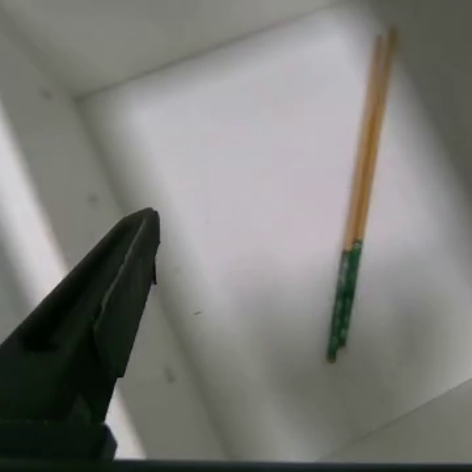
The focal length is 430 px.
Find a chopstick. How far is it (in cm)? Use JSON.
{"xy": [386, 45], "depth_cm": 31.3}
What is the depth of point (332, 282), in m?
0.280
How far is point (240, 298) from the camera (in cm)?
27.3
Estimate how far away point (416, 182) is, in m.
0.301
